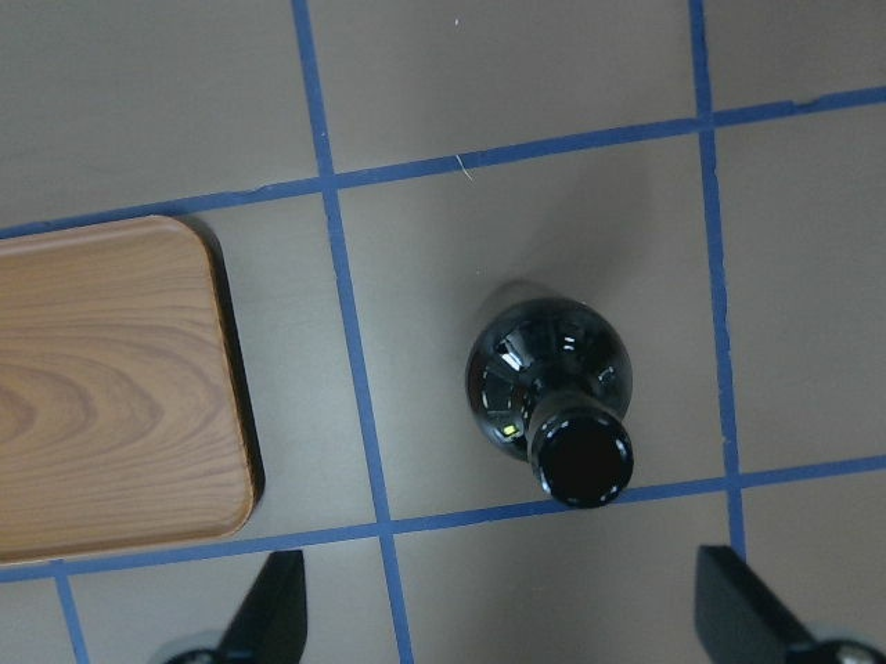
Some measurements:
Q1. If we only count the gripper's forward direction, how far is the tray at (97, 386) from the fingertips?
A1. about 10.5 inches

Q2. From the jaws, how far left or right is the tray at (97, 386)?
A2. 9.6 inches left

